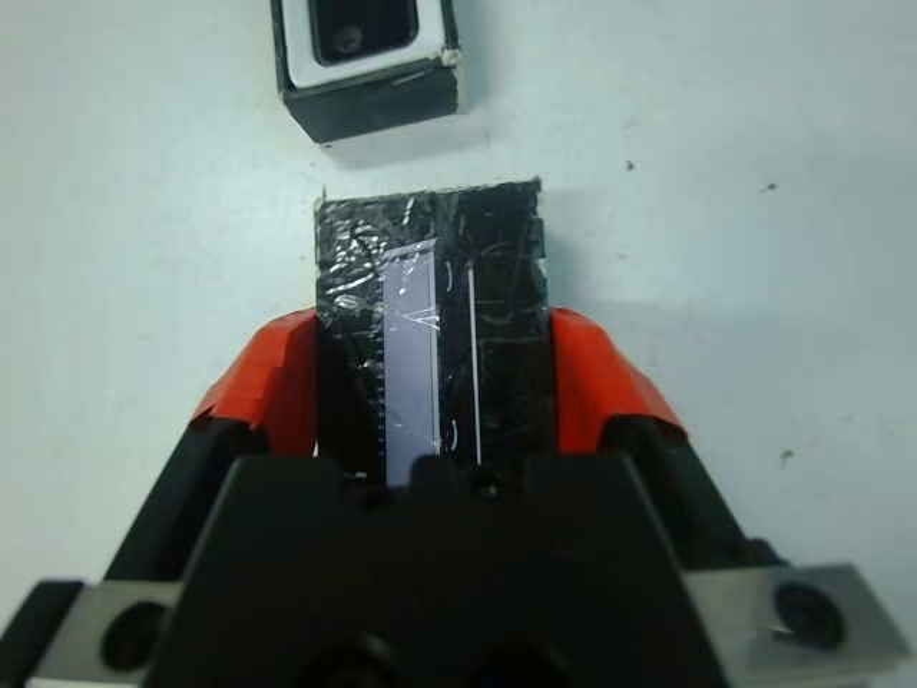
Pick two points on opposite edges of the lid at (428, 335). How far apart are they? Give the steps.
Physical size ~ 5.7 cm
Endpoints: (319, 344), (551, 325)
Size in the image = sqrt((551 - 319)**2 + (344 - 325)**2) = 233 px
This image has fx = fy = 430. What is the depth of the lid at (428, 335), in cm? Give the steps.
Distance = focal length * physical size / size in the image = 430 * 5.7 / 233 = 10.5 cm
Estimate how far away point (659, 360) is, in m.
0.116
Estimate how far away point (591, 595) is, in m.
0.044
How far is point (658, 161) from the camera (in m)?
0.118
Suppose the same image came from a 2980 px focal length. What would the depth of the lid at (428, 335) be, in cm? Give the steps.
Distance = focal length * physical size / size in the image = 2980 * 5.7 / 233 = 72.9 cm
